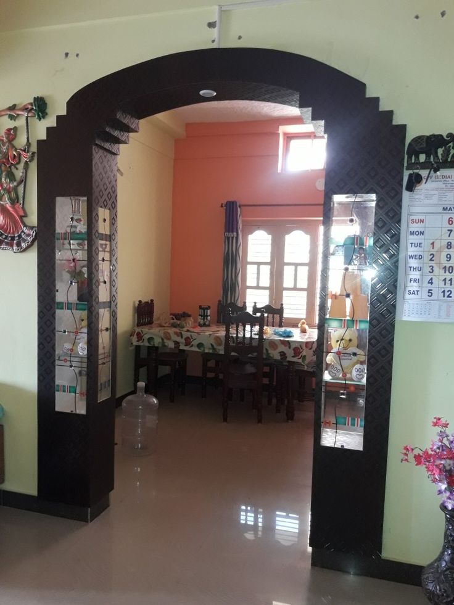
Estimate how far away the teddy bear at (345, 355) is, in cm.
215.2
